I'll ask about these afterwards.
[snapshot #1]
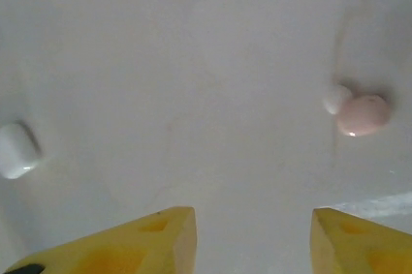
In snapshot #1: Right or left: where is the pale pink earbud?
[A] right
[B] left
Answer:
A
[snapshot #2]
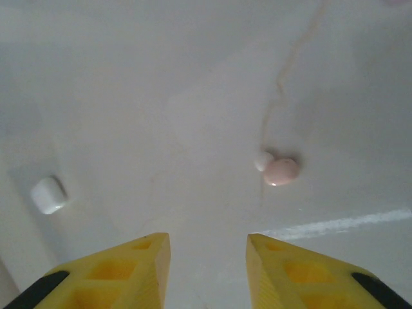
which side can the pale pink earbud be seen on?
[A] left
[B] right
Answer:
B
